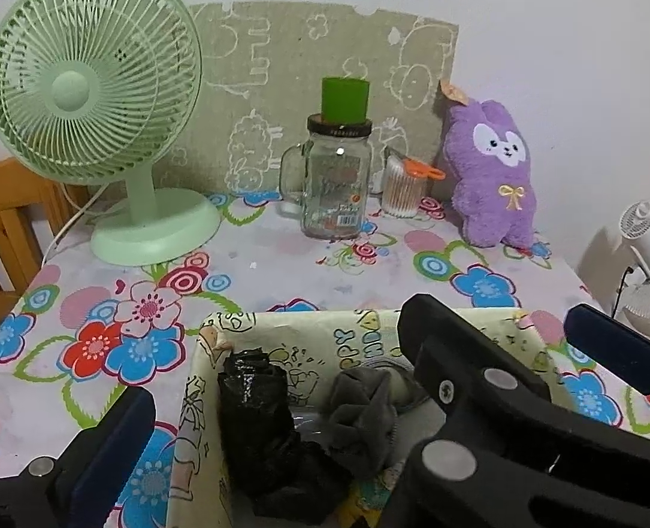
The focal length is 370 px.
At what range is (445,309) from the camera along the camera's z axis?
9.4 centimetres

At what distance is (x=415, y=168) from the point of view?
0.453m

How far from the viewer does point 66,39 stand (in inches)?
7.79

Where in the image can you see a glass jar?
(337, 185)

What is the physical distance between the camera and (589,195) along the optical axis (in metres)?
0.614

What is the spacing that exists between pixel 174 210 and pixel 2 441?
336 millimetres

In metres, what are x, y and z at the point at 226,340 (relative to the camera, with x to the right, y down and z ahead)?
(-0.051, 0.040, 0.184)

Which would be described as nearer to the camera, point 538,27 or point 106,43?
point 106,43

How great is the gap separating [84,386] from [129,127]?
0.719 feet

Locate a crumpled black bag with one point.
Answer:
(271, 443)

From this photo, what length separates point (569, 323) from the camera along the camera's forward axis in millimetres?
133

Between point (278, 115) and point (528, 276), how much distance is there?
39.5 cm

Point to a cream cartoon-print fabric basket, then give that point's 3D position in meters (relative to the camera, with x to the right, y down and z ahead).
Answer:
(199,467), at (-0.051, 0.083, 0.129)

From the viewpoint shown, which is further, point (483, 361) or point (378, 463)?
point (378, 463)

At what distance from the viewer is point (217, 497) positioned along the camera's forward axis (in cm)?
13.5

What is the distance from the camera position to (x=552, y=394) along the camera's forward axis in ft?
0.541

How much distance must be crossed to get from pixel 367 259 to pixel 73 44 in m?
0.367

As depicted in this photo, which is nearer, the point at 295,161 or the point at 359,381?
the point at 359,381

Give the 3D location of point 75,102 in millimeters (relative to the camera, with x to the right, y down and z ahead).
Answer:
(-197, -135, 226)

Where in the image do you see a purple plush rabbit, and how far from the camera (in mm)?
[496,173], 439 mm

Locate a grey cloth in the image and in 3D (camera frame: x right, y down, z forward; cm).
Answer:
(364, 419), at (2.1, 7.8, 17.5)

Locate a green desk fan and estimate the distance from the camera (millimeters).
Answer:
(94, 72), 220 millimeters

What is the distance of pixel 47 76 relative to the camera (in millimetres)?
207
